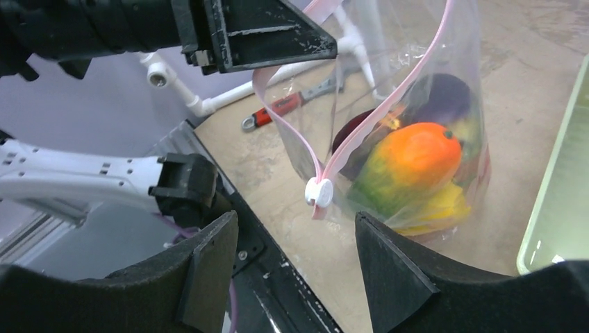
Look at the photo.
Question: Pushing the pale green basket at pixel (555,243) from its left side in the image, would it travel toward the edge or the middle of the photo?
Answer: the edge

Question: If the gripper swept sideways toward the orange-and-green fruit at pixel (410,168), which of its sides, left or right, would the gripper reach last, as seen from the camera?
Answer: right

Question: If the gripper visits the orange-and-green fruit at pixel (410,168) and then comes home, is the outward part of the trip rightward as seen from the wrist camera?
Answer: yes

